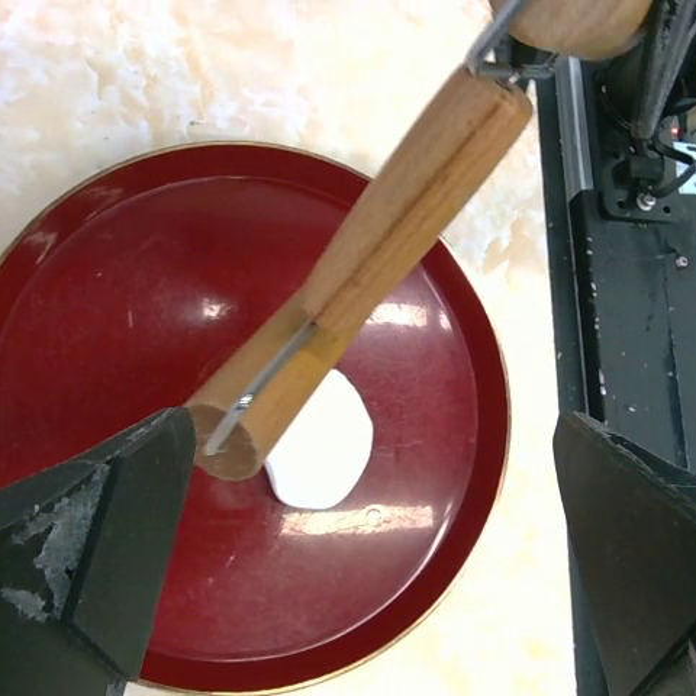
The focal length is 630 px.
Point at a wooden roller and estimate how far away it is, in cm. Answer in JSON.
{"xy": [586, 29], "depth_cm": 12.9}
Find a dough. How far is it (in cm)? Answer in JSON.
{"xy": [318, 460], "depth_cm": 35.9}
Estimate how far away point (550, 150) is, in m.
0.472
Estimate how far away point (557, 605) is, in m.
0.396
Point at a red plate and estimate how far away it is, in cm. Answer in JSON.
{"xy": [160, 261], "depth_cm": 36.5}
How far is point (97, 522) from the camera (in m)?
0.100
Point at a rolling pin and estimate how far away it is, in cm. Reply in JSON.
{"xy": [244, 405], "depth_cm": 18.1}
